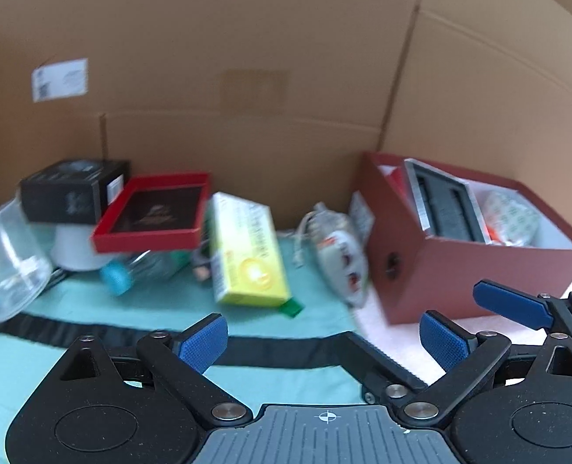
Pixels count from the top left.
Which is farther away in this picture, the patterned packet near (511, 214) or the black box near (71, 190)? Answer: That would be the patterned packet.
How far does the camera sit from the yellow-green carton near (248, 251)? Answer: 0.313 m.
Compute the depth of the grey foam tray near (443, 203) in camera coordinates. Answer: Approximately 0.321 m.
If you stretched a string from the blue-capped bottle near (136, 271) straight to the teal cloth near (93, 304), how long would it be? Answer: About 0.060 m.
